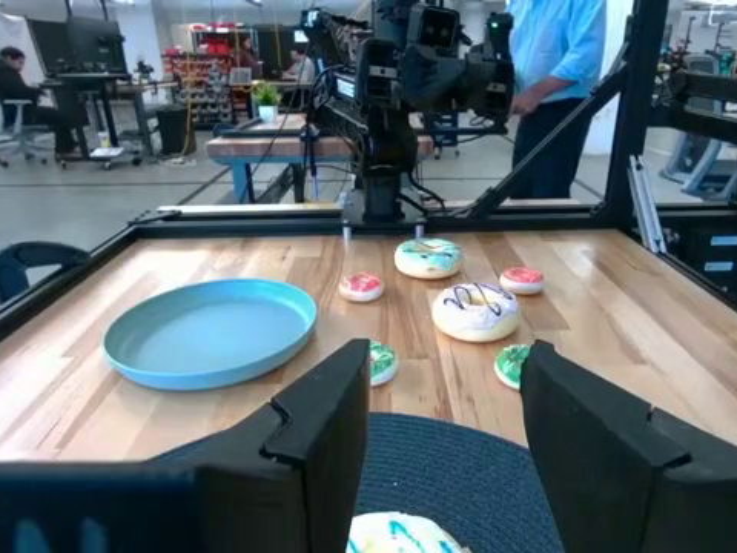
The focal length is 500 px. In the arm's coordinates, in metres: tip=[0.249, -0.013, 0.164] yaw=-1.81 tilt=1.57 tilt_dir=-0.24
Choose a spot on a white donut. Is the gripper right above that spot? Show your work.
White donut: pixel (475, 309)
Going straight down, the gripper lands: below the picture
Gap right in the picture ≈ 0.048 m
Gap up in the picture ≈ 0.330 m
Picture right, in the arm's axes = (cos(yaw), sin(yaw)) = (cos(-1.81), sin(-1.81)) = (-0.237, -0.972)
Picture up, in the arm's axes = (-sin(yaw), cos(yaw)) = (0.972, -0.237)
Move = gap right * picture right + gap up * picture up = 0.048 * (-0.237, -0.972) + 0.330 * (0.972, -0.237) = (0.309, -0.125) m
Goal = tip + move = (0.249, -0.013) + (0.309, -0.125) = (0.558, -0.138) m
Distance to move = sqrt(0.309^2 + (-0.125)^2) = 0.333 m
Lined up (within 0.02 m)? 0.333 >= 0.02, so no
